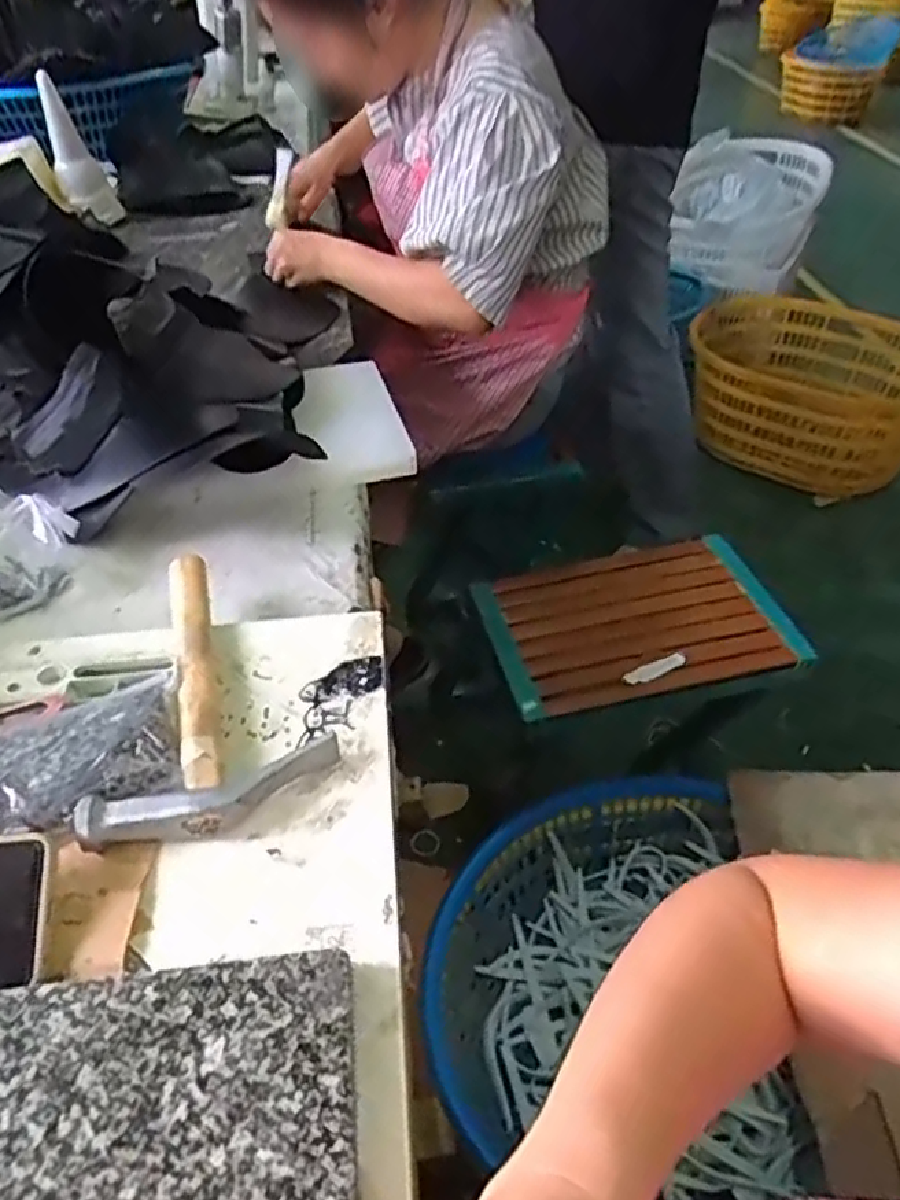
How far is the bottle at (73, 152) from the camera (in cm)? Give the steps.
Edges: (35, 74), (122, 219)
Actual size ≈ 24.5 cm
Size in pixels = sqrt((122 - 35)^2 + (219 - 74)^2) = 169 px
Focal length ≈ 830 px
Depth = focal length * actual size / size in pixels = 830 * 24.5 / 169 = 120.3 cm
